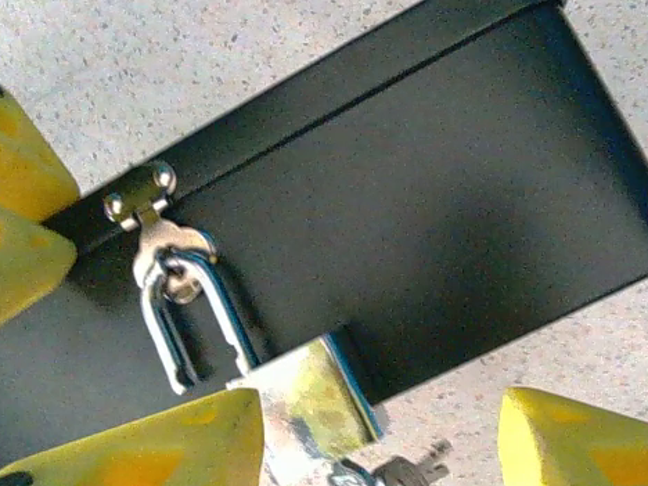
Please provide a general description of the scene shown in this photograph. A black box with a metal hasp rests on a pale, speckled surface. An open padlock hangs from the hasp, with keys at its lower end. Yellow gripper fingers with orange patches intrude from the edges of the view.
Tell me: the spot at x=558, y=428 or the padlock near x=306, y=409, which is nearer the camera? the spot at x=558, y=428
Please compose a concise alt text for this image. An unlocked padlock with keys hanging from the hasp of a black box, framed by yellow gripper fingers.
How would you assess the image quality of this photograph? The image is grainy and somewhat soft, with bright highlights on the shiny metal.
